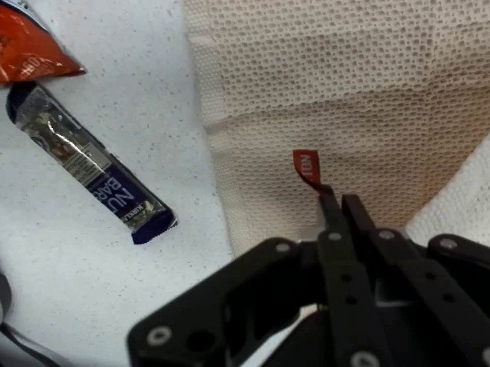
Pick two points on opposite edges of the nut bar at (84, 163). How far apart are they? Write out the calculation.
Actual size ≈ 3.5 cm
Endpoints: (73, 176), (103, 145)
Size in pixels = √((103 − 73)² + (176 − 145)²) = 43 px
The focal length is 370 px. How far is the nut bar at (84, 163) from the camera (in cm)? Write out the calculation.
Depth = focal length × actual size ÷ size in pixels = 370 × 3.5 ÷ 43 = 30.1 cm
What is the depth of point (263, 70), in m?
0.253
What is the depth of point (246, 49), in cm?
24.8
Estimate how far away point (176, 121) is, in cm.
28.8
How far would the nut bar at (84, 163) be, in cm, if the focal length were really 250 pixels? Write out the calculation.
Depth = focal length × actual size ÷ size in pixels = 250 × 3.5 ÷ 43 = 20.3 cm
